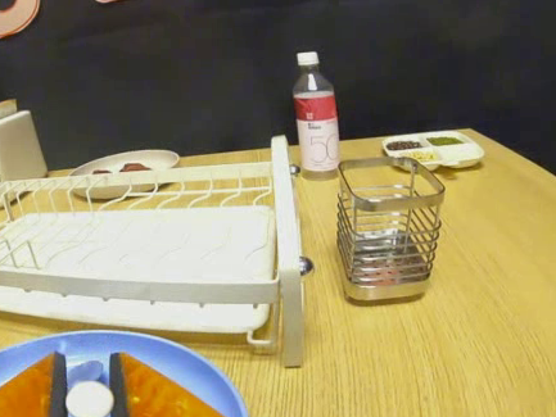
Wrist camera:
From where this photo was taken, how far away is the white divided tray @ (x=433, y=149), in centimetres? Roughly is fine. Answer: 61
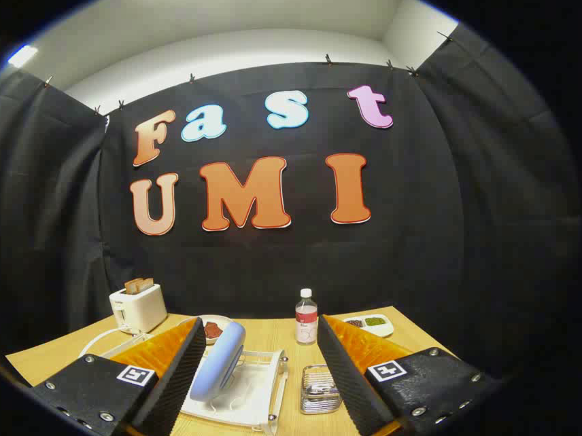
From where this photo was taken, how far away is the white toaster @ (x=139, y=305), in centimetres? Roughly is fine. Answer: 51
